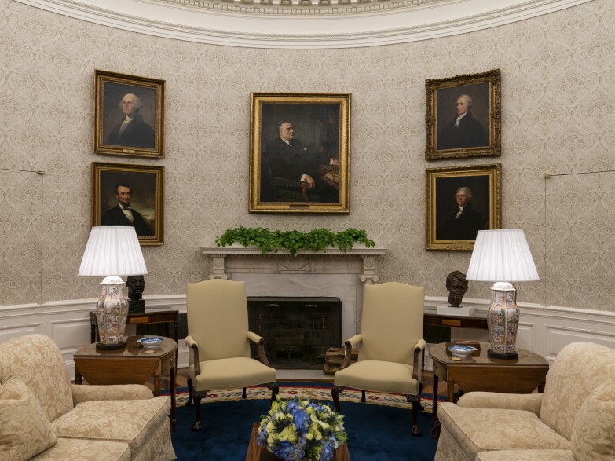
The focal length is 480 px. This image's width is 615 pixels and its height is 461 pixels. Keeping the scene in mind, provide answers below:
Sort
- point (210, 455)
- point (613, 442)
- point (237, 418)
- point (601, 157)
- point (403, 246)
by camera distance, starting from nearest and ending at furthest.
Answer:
point (613, 442) → point (210, 455) → point (237, 418) → point (601, 157) → point (403, 246)

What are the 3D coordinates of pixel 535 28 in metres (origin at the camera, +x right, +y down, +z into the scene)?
(2.64, -2.34, 5.53)

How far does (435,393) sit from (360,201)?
9.79 ft

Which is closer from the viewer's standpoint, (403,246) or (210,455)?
(210,455)

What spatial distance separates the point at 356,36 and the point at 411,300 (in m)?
3.70

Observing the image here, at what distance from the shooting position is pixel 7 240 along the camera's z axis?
16.8 ft

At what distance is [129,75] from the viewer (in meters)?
5.82

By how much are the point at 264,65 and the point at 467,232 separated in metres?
3.43

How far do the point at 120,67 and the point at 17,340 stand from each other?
13.1 feet

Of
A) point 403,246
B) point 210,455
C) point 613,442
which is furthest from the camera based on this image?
point 403,246

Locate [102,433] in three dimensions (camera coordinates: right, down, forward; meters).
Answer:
(-1.17, 1.15, 2.69)

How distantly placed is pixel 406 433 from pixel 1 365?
119 inches

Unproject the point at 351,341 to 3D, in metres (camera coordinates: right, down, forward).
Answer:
(0.42, 1.05, 4.49)

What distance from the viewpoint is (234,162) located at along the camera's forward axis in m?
6.33

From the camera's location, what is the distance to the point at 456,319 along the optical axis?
5.35 meters

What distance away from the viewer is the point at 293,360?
5.92 meters

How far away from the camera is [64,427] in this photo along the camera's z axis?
2.72m

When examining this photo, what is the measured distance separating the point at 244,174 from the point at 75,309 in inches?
104

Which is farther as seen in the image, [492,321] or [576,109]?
[576,109]

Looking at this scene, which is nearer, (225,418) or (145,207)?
(225,418)

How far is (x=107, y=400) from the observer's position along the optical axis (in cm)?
319

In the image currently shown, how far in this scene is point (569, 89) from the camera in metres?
5.32

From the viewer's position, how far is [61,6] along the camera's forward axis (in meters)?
5.48
